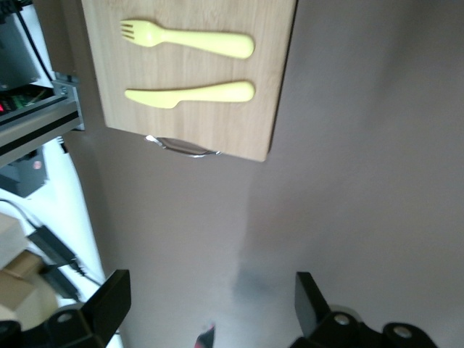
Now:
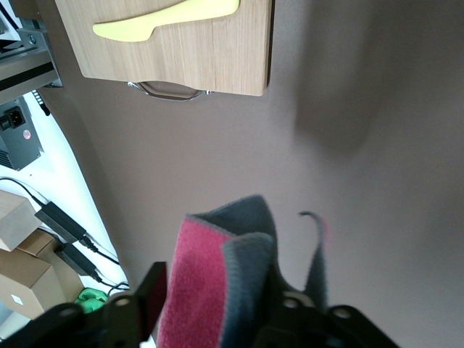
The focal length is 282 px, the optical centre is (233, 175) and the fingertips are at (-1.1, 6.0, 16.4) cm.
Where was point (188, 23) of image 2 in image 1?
[209, 102]
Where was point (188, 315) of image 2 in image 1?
out of view
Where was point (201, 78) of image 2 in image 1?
[214, 142]
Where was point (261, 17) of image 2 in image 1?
[270, 106]
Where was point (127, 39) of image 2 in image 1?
[154, 105]
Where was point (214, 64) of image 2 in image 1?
[227, 133]
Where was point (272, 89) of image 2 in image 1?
[271, 157]
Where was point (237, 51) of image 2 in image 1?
[247, 127]
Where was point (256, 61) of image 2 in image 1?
[262, 136]
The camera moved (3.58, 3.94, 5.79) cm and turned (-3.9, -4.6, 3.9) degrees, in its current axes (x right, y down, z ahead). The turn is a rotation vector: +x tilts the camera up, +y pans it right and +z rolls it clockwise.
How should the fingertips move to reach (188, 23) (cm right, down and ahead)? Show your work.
In image 1: (209, 102)
Lens distortion: small
With the camera's turn undone = (209, 102) rotated by (3.9, 4.6, -3.9) degrees = (226, 83)
Parallax in y = 83 − 23 = 60 px
Pixels from centre = 83 − 175 = -92 px
Depth = (focal length × move down − pixels from centre × move ahead) ÷ parallax = (282 × 3.94 − (-92) × 5.79) ÷ 60 = (1111.08 − (-532.68)) ÷ 60 = 1643.76 ÷ 60 = 27.4 cm
Right of the camera ≈ -4.5 cm
Down from the camera ≈ -15.0 cm
Offset = (right, down, depth) − fingertips = (-4.5, -15.0, 27.4) − (-1.1, 6.0, 16.4) = (-3.4, -21.0, 11.0) cm
Is that point where the fingertips would close? no
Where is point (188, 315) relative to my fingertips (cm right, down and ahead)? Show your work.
In image 1: out of view, so can't triangulate
Estimated depth ≈ 14.7 cm
Right of the camera = (x − centre x) × depth ÷ focal length = (188 − 233) × 14.7 ÷ 282 = -2.3 cm
Down from the camera = (y − centre y) × depth ÷ focal length = (315 − 175) × 14.7 ÷ 282 = 7.3 cm
Offset = (right, down, depth) − fingertips = (-2.3, 7.3, 14.7) − (-1.1, 6.0, 16.4) = (-1.2, 1.3, -1.7) cm
Is that point where the fingertips would close? maybe
